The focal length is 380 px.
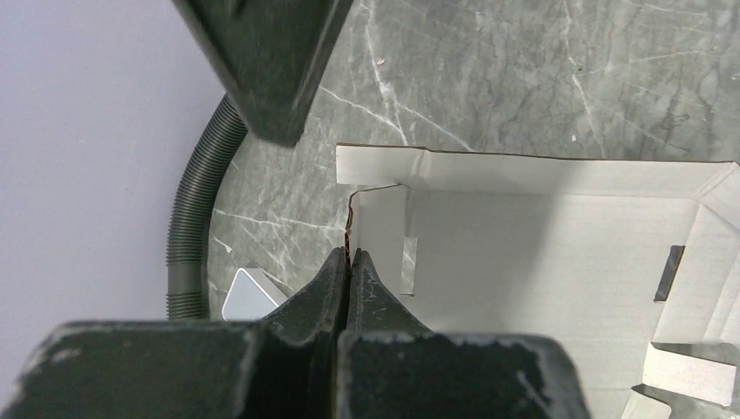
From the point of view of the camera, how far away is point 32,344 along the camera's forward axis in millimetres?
452

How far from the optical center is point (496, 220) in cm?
18.0

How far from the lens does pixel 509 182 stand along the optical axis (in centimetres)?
17.4

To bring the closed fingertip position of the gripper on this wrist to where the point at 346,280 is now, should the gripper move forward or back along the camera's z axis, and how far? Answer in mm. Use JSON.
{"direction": "back", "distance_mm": 42}

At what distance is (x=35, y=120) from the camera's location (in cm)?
39.6

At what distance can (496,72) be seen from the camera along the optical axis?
12.04 inches

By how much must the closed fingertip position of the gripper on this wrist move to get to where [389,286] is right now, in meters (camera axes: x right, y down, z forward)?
(0.015, 0.015, 0.017)

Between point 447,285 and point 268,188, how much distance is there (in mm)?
335

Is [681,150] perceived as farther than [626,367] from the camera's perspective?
Yes

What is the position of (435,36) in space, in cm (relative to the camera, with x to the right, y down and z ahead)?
(6.2, -16.2, 34.5)

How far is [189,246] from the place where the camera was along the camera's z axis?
20.04 inches

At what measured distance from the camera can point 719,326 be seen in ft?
0.613

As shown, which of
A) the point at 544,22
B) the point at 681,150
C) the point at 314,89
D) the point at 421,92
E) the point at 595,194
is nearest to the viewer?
the point at 314,89

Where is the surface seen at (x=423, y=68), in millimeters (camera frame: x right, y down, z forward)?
(51, -133, 350)

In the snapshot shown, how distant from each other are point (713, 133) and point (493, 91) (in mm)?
143

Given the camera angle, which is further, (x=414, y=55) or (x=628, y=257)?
(x=414, y=55)

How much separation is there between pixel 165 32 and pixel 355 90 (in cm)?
26.5

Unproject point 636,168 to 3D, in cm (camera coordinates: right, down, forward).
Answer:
(13.1, -2.1, 18.3)

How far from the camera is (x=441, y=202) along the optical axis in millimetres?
169

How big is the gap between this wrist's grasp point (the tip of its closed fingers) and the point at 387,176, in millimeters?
34

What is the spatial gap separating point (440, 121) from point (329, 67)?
0.549 feet

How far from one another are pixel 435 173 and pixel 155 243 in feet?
1.635

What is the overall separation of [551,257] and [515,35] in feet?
0.645

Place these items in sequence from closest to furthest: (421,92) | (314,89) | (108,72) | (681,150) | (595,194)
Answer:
(314,89) < (595,194) < (681,150) < (421,92) < (108,72)

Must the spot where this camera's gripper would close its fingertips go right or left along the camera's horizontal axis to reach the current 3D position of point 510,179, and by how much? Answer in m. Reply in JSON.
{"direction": "right", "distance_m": 0.071}

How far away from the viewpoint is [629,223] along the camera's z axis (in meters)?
0.199

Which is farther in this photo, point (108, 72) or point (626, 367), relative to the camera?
point (108, 72)
